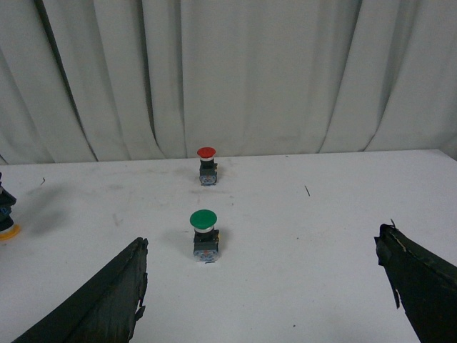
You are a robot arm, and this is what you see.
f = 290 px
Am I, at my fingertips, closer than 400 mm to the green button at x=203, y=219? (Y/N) Y
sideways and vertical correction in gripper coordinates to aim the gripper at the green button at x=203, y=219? 44 mm to the left, 181 mm down
